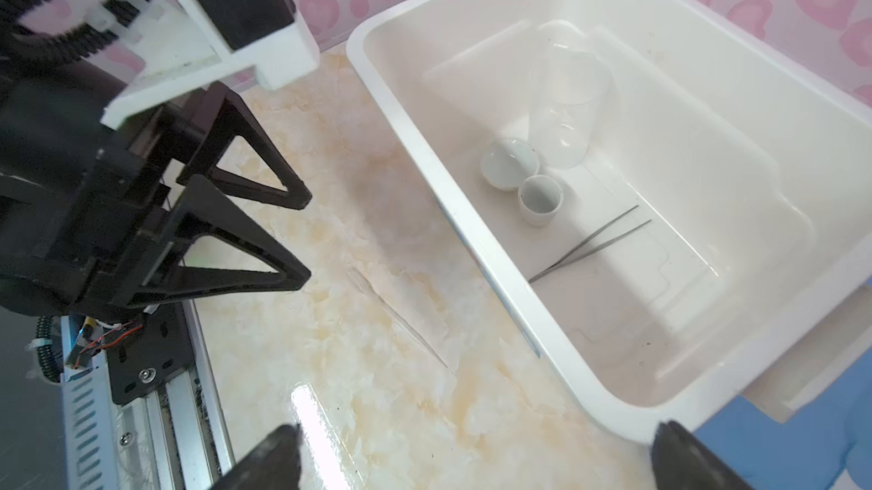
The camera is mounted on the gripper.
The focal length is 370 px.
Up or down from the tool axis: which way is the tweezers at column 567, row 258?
Down.
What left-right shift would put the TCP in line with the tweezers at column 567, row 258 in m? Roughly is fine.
0.10 meters right.
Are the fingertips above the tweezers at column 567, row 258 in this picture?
No.
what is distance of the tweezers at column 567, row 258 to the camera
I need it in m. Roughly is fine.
Roughly 0.37 meters.
